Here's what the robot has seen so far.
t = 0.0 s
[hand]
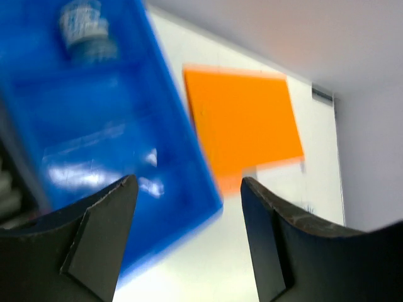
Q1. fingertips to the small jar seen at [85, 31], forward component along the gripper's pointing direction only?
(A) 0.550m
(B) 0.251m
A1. B

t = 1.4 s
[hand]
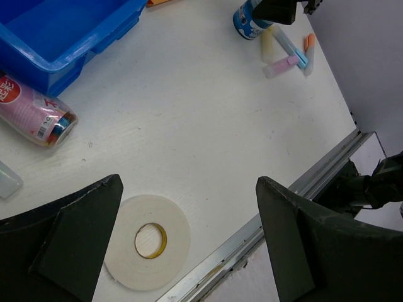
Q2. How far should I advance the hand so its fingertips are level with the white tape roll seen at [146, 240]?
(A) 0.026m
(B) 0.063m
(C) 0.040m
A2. A

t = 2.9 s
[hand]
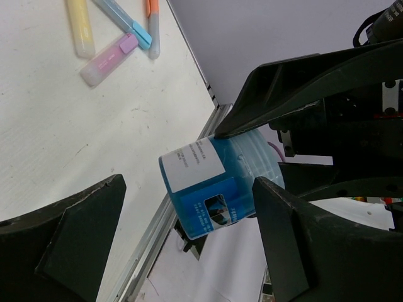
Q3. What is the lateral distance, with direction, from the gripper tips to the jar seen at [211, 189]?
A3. 0.014m to the right.

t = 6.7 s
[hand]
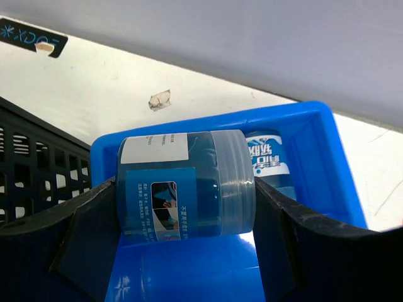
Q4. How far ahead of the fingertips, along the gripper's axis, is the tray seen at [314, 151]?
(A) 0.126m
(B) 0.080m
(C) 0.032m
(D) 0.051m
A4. D

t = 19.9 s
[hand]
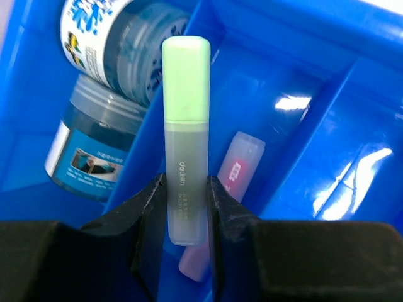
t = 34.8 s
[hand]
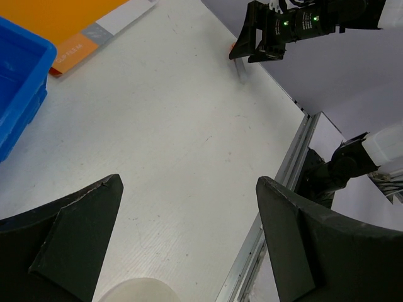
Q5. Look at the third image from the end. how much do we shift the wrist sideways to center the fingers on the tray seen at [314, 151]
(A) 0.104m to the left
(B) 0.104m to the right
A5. B

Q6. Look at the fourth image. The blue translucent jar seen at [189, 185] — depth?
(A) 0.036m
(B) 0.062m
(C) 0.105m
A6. C

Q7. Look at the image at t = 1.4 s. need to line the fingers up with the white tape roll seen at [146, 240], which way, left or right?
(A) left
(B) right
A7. A

